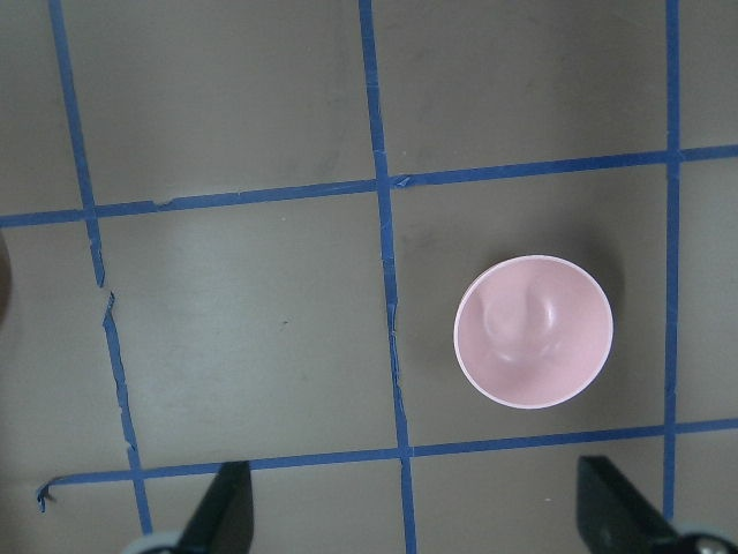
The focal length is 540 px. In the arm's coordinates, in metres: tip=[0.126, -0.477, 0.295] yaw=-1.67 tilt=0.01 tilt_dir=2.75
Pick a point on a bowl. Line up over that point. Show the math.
Bowl: at (534, 316)
Spot straight below the gripper: (389, 306)
Error right in the picture: about 0.123 m
Error up in the picture: about -0.011 m
Picture right, in the arm's axes = (cos(yaw), sin(yaw)) = (cos(-1.67), sin(-1.67)) = (-0.099, -0.995)
Picture up, in the arm's axes = (-sin(yaw), cos(yaw)) = (0.995, -0.099)
Move = error right * picture right + error up * picture up = 0.123 * (-0.099, -0.995) + (-0.011) * (0.995, -0.099) = (-0.023, -0.121) m
Goal = tip + move = (0.126, -0.477) + (-0.023, -0.121) = (0.103, -0.598) m
Length of the move = sqrt((-0.023)^2 + (-0.121)^2) = 0.123 m
Lined up to begin with (within 0.02 m)? 0.123 >= 0.02, so no
